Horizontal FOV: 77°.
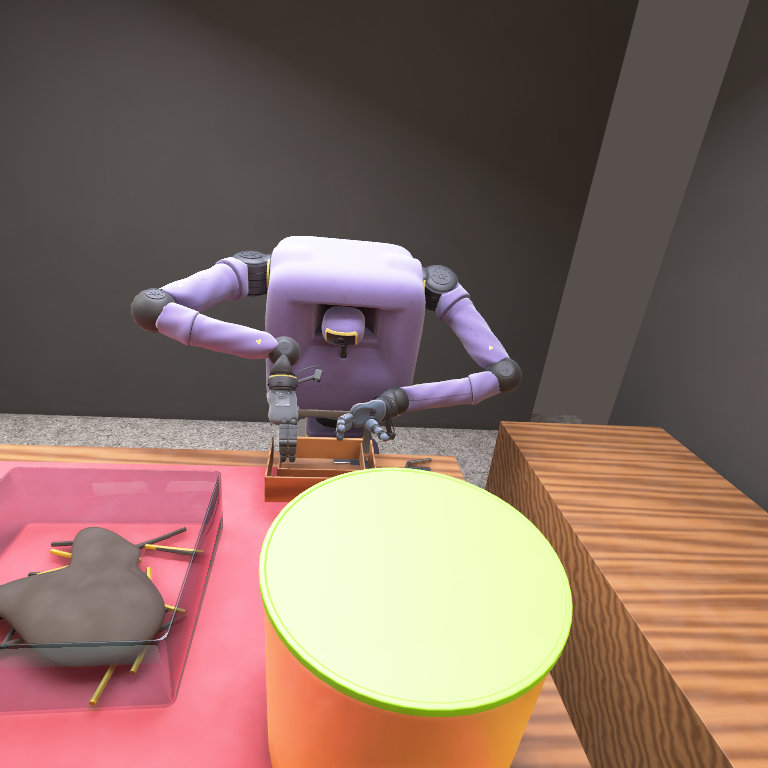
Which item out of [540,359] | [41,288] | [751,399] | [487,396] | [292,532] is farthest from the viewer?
[540,359]

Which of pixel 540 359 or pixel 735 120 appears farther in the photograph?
pixel 540 359

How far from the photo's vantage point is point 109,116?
2.07 meters

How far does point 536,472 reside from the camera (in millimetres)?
1259

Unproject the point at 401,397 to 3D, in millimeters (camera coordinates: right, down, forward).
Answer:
(45, 35, 1242)

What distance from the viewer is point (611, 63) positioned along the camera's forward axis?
219.8 cm

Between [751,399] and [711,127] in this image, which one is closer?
[751,399]

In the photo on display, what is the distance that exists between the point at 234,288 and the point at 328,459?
484mm

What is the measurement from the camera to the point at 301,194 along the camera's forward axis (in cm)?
228.3

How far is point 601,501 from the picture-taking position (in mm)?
1171

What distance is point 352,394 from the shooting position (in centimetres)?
135.5

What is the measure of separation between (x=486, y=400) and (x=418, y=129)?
1.49 metres

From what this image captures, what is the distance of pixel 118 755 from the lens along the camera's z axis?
554 millimetres

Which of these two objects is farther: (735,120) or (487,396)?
(735,120)

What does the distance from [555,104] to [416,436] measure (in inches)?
70.86

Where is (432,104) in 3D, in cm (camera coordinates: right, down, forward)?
(21.9, -126.4, 218.7)

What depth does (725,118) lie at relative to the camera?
61.50 inches

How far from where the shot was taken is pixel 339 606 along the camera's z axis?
450 millimetres

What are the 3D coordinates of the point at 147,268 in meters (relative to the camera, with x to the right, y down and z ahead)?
(-1.147, -0.560, 2.345)

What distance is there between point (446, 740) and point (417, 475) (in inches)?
12.12

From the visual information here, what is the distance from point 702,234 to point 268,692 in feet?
6.03

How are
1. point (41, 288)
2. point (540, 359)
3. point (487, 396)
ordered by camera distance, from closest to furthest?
point (487, 396) < point (41, 288) < point (540, 359)

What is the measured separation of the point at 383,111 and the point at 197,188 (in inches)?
36.10
